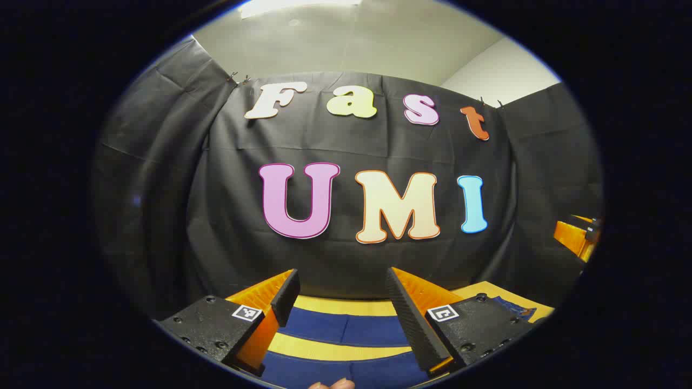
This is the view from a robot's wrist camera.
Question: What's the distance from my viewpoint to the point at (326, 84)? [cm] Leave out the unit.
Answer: 64.9

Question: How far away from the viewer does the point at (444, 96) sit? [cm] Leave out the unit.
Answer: 63.8

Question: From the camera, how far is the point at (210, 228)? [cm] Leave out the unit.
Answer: 60.5

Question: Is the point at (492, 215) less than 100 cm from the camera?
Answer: yes

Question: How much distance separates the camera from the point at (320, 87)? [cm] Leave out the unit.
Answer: 64.5

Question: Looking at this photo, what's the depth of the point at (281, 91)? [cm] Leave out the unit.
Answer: 65.5

